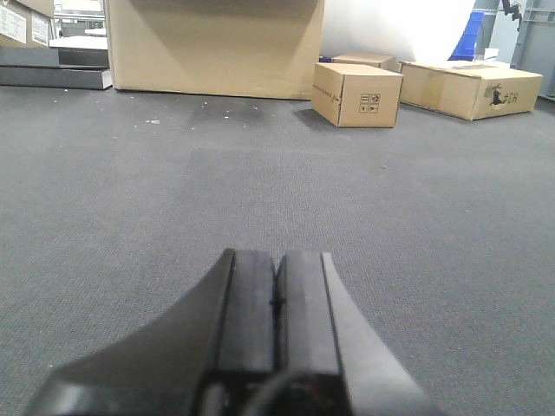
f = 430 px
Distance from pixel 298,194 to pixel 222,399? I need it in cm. ~43.0 cm.
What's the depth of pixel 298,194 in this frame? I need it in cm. ~49.6 cm.
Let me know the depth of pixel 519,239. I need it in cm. ~42.7 cm.
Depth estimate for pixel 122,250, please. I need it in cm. ~36.9 cm.
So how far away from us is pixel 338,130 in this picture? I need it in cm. ~75.1 cm.
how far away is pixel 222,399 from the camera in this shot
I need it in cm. ~6.9 cm.
